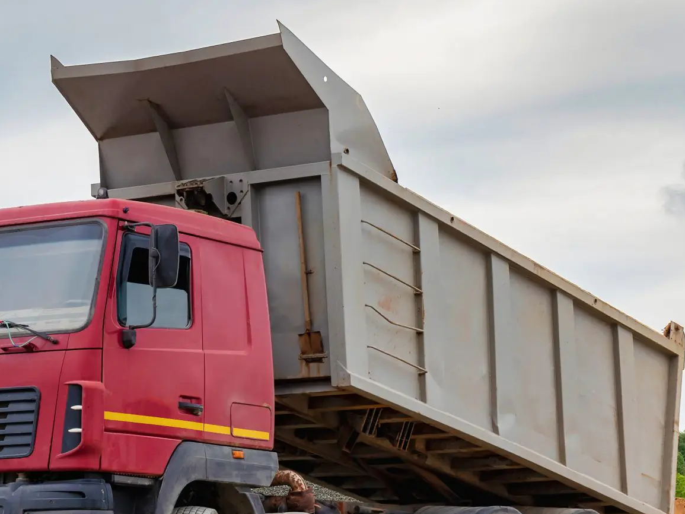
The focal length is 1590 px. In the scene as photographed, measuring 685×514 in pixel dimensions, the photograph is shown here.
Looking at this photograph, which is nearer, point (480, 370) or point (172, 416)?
point (172, 416)

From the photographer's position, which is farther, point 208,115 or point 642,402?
point 642,402

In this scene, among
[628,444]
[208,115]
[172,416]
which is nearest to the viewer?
[172,416]

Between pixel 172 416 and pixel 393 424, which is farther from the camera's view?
pixel 393 424

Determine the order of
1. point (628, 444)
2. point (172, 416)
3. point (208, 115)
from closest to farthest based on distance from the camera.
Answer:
point (172, 416), point (208, 115), point (628, 444)

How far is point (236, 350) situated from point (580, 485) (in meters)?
4.34

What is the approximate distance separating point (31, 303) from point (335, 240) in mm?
2372

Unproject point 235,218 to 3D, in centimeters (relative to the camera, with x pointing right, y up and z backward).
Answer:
(-79, 28, -1173)

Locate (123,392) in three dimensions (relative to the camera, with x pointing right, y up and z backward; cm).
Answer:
(-137, -84, -991)

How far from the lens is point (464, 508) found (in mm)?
13073

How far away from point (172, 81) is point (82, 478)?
3.37 meters

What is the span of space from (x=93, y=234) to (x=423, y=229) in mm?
3038

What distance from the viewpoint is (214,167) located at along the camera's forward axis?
12093 mm

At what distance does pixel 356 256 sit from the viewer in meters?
11.6

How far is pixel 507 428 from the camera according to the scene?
13.0 metres

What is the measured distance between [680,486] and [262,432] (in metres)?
56.2

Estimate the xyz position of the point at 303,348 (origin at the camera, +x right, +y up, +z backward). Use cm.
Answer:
(-28, -66, -1149)

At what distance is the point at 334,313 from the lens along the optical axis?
1148cm

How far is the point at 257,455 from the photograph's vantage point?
1090 centimetres

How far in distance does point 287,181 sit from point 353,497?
3.70 m

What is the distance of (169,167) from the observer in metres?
12.2

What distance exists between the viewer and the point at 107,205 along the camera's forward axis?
1039 cm

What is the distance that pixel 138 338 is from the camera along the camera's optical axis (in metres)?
10.1
